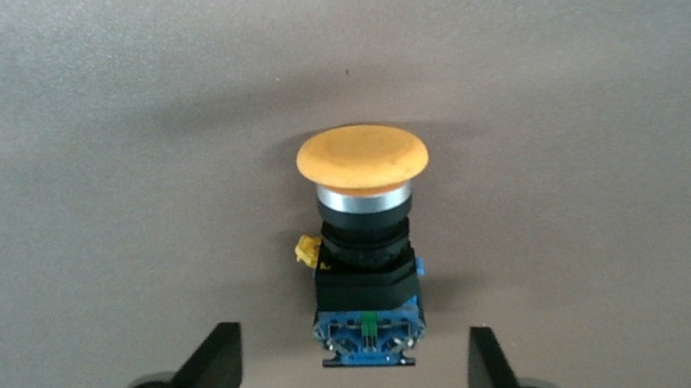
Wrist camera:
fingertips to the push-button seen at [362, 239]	5 cm
